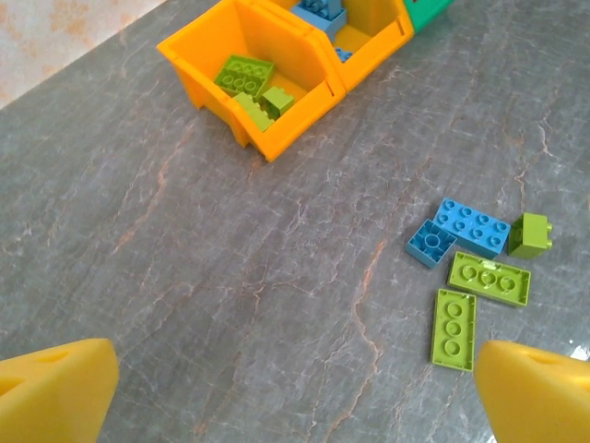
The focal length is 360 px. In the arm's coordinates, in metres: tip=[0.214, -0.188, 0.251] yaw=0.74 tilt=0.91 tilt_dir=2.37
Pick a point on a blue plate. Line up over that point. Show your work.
Blue plate: at (472, 226)
Spot straight below the gripper: (323, 385)
Offset right in the image ≈ 0.144 m
Offset up in the image ≈ 0.133 m
Image right, in the arm's axes = (cos(yaw), sin(yaw)) = (cos(0.74), sin(0.74)) = (0.738, 0.674)
Image up, in the arm's axes = (-sin(yaw), cos(yaw)) = (-0.674, 0.738)
Move = offset right * image right + offset up * image up = 0.144 * (0.738, 0.674) + 0.133 * (-0.674, 0.738) = (0.017, 0.195) m
New position = tip + move = (0.214, -0.188) + (0.017, 0.195) = (0.231, 0.007) m
Distance to move = sqrt(0.017^2 + 0.195^2) = 0.196 m
Lined up before the move (within 0.02 m)? 0.196 >= 0.02, so no
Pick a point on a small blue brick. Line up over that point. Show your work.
Small blue brick: at (430, 244)
Spot straight below the gripper: (323, 385)
Offset right in the image ≈ 0.107 m
Offset up in the image ≈ 0.120 m
Image right, in the arm's axes = (cos(yaw), sin(yaw)) = (cos(0.74), sin(0.74)) = (0.738, 0.674)
Image up, in the arm's axes = (-sin(yaw), cos(yaw)) = (-0.674, 0.738)
Move = offset right * image right + offset up * image up = 0.107 * (0.738, 0.674) + 0.120 * (-0.674, 0.738) = (-0.002, 0.161) m
New position = tip + move = (0.214, -0.188) + (-0.002, 0.161) = (0.212, -0.027) m
Distance to move = sqrt((-0.002)^2 + 0.161^2) = 0.161 m
Lined up before the move (within 0.02 m)? 0.161 >= 0.02, so no
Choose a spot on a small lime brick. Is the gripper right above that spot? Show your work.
Small lime brick: at (530, 233)
Spot straight below the gripper: (323, 385)
Offset right in the image ≈ 0.187 m
Offset up in the image ≈ 0.117 m
Image right, in the arm's axes = (cos(yaw), sin(yaw)) = (cos(0.74), sin(0.74)) = (0.738, 0.674)
Image up, in the arm's axes = (-sin(yaw), cos(yaw)) = (-0.674, 0.738)
Move = offset right * image right + offset up * image up = 0.187 * (0.738, 0.674) + 0.117 * (-0.674, 0.738) = (0.059, 0.212) m
New position = tip + move = (0.214, -0.188) + (0.059, 0.212) = (0.273, 0.024) m
Distance to move = sqrt(0.059^2 + 0.212^2) = 0.220 m
Lined up (within 0.02 m)? 0.220 >= 0.02, so no
